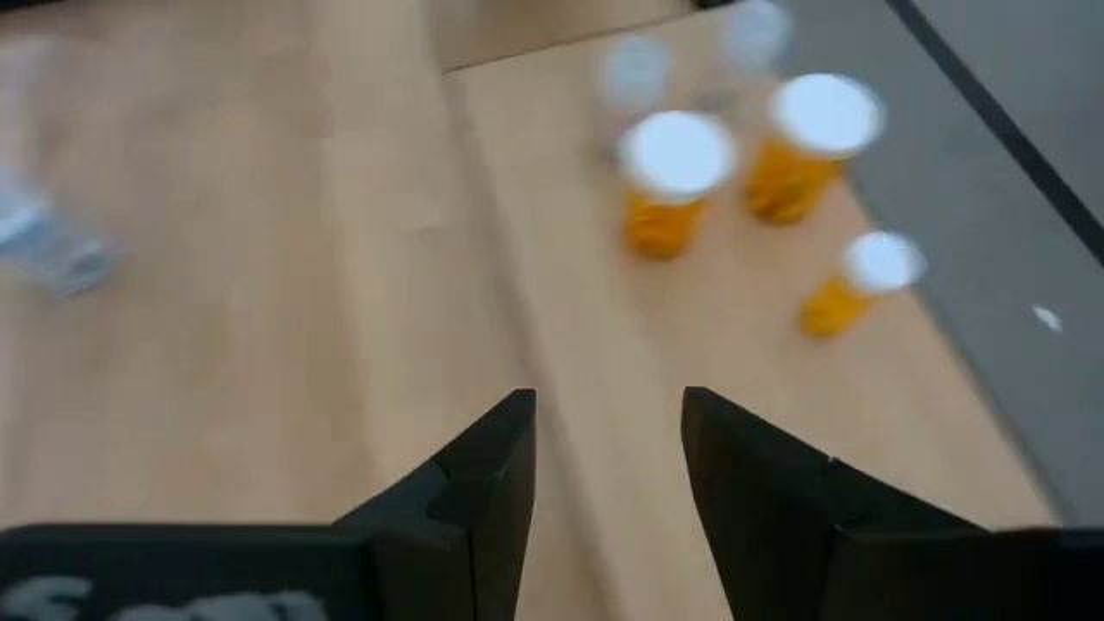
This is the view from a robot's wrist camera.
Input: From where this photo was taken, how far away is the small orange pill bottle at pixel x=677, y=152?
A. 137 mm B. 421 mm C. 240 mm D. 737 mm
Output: C.
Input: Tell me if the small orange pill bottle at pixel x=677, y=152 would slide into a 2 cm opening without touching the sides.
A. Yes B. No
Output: B.
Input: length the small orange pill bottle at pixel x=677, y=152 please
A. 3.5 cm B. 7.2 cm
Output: B.
